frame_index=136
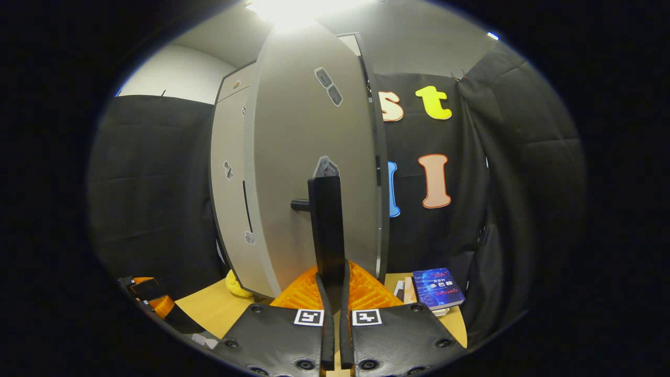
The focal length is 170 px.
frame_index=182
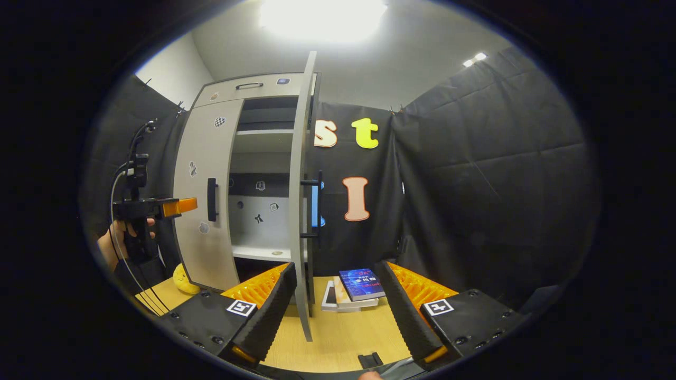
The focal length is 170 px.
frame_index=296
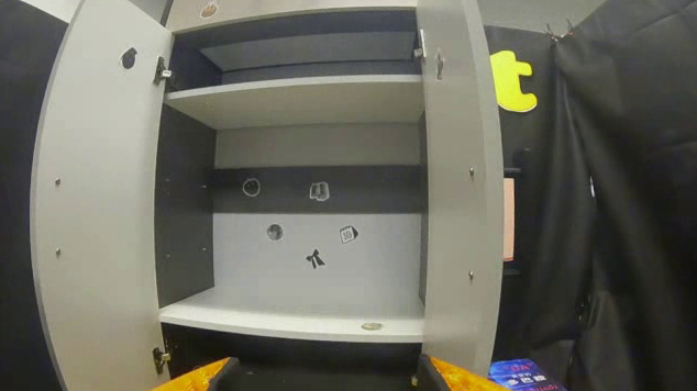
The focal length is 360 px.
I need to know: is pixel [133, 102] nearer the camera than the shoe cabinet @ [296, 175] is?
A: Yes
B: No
A: Yes

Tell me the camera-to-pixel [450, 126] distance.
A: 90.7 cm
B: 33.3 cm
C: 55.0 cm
B: 33.3 cm

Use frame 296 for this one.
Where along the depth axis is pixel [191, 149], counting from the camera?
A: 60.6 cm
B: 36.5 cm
A: 60.6 cm

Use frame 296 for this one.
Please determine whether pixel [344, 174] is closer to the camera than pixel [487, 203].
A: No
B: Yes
A: No

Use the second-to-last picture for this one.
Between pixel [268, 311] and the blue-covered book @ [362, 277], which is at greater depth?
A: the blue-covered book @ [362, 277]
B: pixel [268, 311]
A: the blue-covered book @ [362, 277]

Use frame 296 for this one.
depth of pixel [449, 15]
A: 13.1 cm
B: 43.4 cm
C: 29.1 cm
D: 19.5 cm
C: 29.1 cm

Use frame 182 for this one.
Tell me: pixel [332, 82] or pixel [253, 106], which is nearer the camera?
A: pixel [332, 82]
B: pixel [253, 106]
B: pixel [253, 106]

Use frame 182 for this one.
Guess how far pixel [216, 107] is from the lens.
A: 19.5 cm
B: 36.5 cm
B: 36.5 cm

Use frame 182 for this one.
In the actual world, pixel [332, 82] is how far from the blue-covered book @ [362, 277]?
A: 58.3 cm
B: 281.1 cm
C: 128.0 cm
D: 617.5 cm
C: 128.0 cm

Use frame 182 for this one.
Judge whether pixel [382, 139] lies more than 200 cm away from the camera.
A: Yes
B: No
B: No

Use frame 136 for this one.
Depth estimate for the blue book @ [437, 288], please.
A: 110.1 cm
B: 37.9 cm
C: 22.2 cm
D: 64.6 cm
B: 37.9 cm

